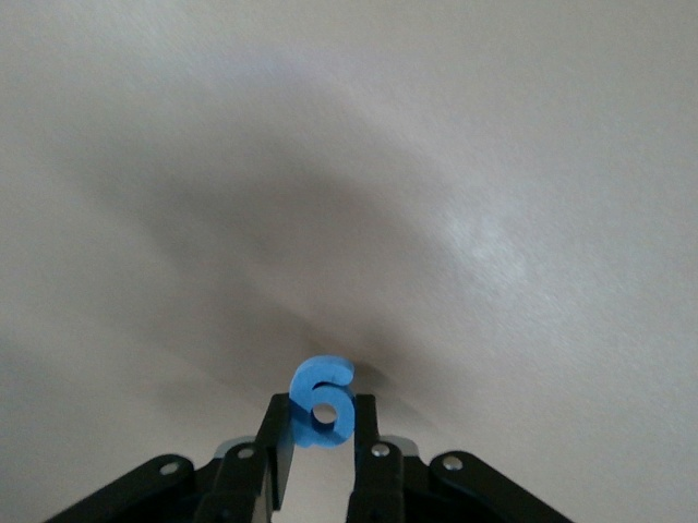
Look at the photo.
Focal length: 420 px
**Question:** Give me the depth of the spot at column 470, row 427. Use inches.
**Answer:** 6.5 inches

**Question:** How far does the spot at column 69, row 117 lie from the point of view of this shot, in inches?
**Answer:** 6.3 inches

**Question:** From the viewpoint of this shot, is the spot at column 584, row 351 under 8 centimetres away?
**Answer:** No

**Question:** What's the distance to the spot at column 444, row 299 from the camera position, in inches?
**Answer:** 6.3 inches

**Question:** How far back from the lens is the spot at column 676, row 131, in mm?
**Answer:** 146 millimetres

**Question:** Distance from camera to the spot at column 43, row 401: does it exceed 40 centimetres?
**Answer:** No

